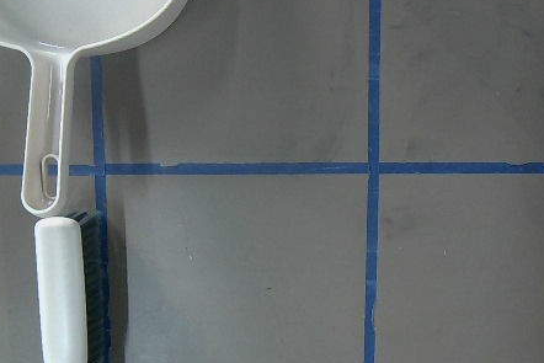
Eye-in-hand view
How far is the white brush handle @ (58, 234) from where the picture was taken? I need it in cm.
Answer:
About 46 centimeters.
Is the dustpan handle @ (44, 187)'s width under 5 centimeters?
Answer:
Yes.
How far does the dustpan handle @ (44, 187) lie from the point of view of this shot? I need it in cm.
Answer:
About 48 centimeters.
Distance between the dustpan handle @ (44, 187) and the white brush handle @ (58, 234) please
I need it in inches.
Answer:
About 2 inches.
